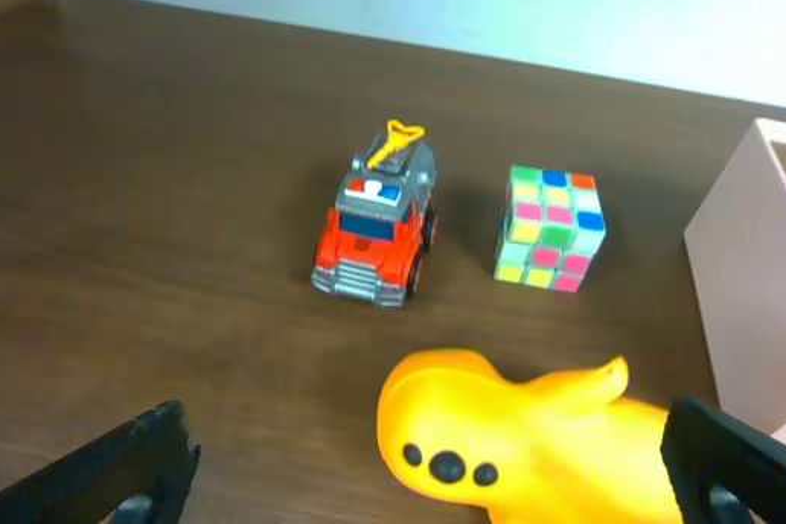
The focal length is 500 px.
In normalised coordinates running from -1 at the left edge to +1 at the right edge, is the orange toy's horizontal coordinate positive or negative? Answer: positive
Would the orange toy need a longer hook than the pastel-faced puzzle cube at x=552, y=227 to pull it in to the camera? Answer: no
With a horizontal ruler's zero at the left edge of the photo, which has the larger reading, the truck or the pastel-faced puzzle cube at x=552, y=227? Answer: the pastel-faced puzzle cube
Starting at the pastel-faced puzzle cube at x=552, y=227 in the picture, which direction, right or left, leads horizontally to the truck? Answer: left
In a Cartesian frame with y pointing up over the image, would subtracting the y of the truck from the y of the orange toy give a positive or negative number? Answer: negative
